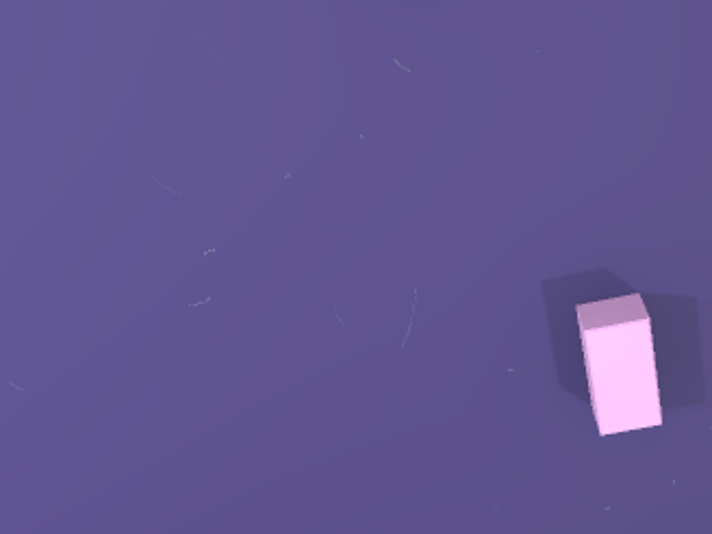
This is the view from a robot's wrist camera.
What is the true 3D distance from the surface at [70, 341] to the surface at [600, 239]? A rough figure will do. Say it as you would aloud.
Seventeen centimetres.
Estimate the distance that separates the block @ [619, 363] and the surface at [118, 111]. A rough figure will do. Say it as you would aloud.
Seventeen centimetres.
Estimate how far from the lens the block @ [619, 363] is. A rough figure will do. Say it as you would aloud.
Thirty-two centimetres.
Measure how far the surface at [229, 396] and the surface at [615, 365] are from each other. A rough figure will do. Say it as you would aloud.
Thirteen centimetres.
